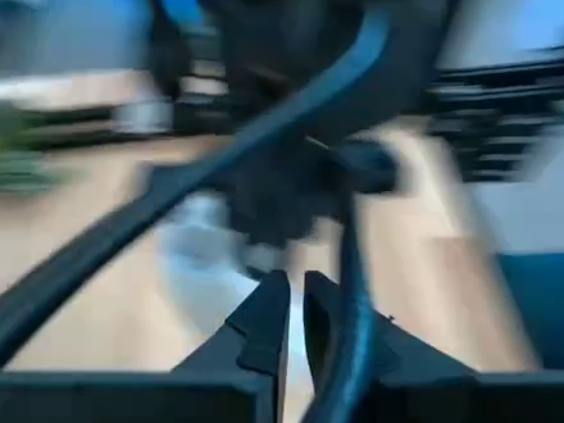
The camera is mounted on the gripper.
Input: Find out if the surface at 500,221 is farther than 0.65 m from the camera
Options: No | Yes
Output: Yes
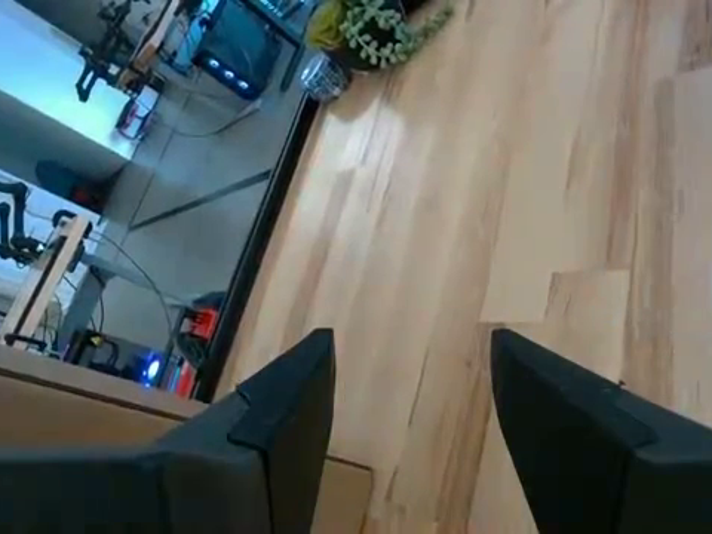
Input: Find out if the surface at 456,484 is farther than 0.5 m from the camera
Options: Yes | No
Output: No
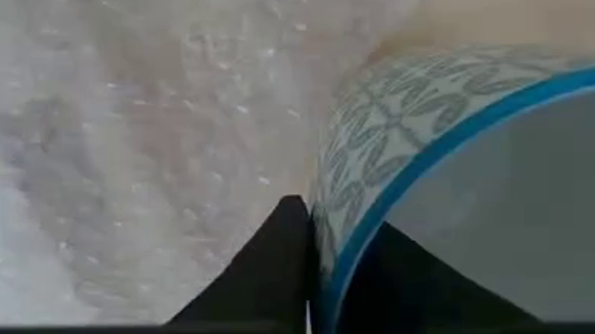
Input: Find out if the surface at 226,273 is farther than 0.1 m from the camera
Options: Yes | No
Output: No
